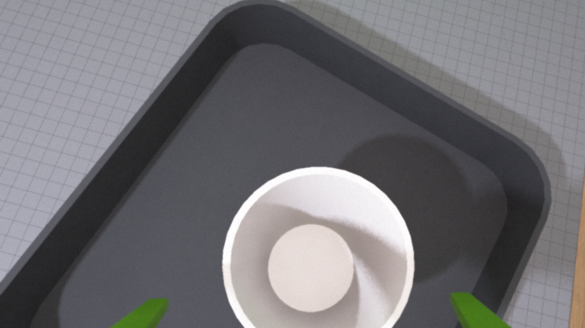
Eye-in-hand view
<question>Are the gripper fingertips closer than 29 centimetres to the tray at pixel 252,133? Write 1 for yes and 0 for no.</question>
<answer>1</answer>
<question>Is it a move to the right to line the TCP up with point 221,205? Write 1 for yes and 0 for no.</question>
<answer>0</answer>
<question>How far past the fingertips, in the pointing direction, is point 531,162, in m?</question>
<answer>0.114 metres</answer>
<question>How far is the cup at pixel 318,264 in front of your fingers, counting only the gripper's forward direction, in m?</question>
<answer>0.110 metres</answer>
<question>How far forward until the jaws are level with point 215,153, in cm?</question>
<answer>14.2 centimetres</answer>
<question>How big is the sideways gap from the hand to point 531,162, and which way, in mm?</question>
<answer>125 millimetres to the right</answer>
